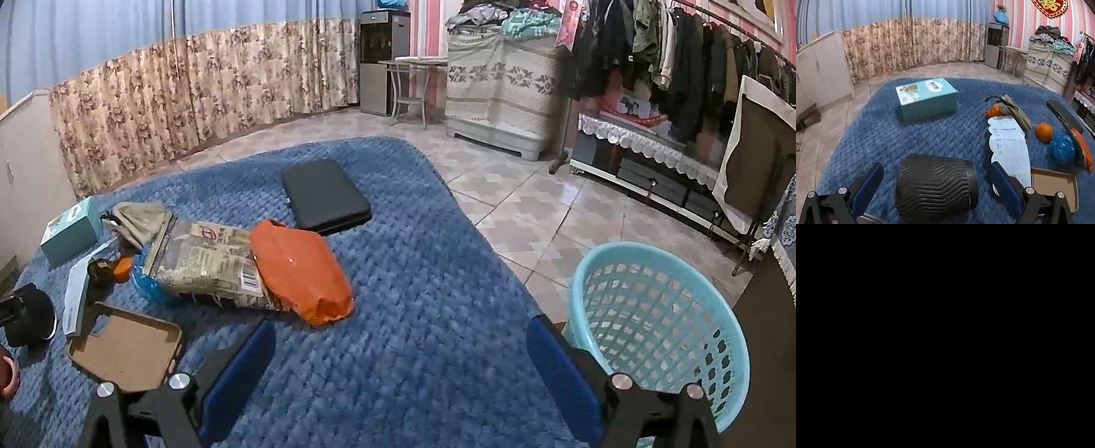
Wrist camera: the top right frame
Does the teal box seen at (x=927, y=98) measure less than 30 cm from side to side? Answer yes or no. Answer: yes
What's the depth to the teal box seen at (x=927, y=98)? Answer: approximately 22.8 cm
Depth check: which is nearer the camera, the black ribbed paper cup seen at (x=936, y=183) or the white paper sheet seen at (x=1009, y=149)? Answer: the black ribbed paper cup
